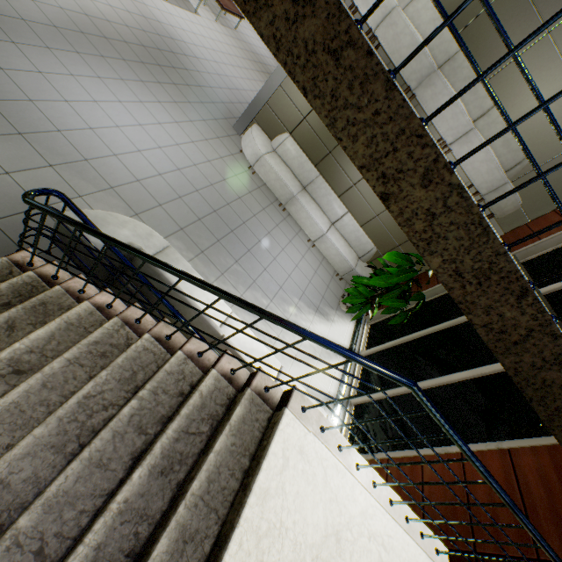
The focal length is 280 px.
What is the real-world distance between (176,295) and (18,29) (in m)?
5.13

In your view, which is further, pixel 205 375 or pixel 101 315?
pixel 101 315

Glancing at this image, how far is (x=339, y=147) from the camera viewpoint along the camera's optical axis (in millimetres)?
6852

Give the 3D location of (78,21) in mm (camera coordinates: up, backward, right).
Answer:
(4877, -5281, -3804)

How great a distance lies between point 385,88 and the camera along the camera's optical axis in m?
1.13

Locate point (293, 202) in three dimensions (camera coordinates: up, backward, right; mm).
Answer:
(1971, -7047, 319)

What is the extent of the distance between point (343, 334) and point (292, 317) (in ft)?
5.57

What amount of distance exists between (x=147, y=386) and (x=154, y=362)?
311 millimetres

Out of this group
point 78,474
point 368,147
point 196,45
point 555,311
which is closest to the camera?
point 368,147

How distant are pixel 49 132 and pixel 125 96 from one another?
1.97 meters

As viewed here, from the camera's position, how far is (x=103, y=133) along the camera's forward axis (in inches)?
177

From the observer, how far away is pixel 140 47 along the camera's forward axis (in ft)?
20.6

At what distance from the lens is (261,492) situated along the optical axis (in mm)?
1803

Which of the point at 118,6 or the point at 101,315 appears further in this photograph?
the point at 118,6

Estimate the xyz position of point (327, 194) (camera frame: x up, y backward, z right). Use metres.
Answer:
(2.26, -7.34, 1.23)

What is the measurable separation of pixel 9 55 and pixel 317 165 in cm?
580

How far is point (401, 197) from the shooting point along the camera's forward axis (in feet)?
4.27

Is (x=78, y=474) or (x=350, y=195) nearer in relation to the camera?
(x=78, y=474)

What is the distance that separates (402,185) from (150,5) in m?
10.2

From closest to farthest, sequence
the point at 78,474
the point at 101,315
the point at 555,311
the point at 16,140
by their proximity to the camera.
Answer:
the point at 78,474, the point at 101,315, the point at 16,140, the point at 555,311

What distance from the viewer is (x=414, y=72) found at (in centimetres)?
500

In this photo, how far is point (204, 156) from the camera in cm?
606

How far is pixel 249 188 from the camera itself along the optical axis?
6.75 meters
